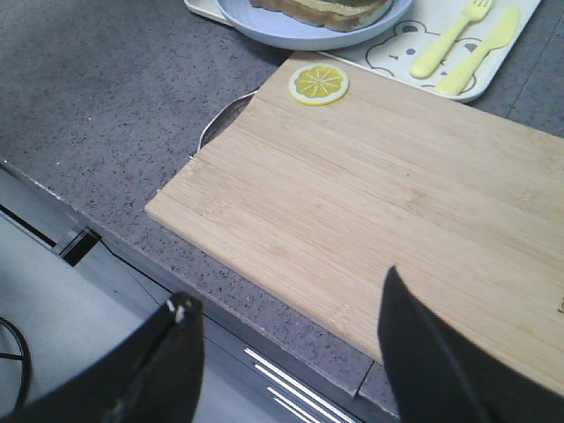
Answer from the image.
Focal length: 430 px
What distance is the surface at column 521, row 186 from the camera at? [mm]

About 341 mm.

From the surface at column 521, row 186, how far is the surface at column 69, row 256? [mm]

About 517 mm.

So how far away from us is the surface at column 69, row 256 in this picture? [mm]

About 564 mm.

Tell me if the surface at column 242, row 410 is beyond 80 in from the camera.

No.

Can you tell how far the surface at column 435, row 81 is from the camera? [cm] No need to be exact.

About 43 cm.

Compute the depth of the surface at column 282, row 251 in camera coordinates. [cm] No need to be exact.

About 33 cm.

